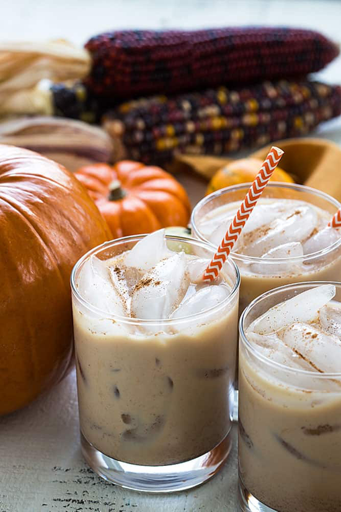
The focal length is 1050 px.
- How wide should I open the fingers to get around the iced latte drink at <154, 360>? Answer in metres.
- 0.078 metres.
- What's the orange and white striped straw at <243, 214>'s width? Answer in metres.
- 0.006 metres.
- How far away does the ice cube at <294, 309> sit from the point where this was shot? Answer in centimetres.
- 49.9 centimetres.
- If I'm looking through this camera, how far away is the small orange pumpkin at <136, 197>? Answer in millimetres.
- 764 millimetres.
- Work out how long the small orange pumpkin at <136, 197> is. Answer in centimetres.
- 8.9 centimetres.
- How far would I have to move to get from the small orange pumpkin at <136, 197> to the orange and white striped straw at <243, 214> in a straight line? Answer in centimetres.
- 25.5 centimetres.
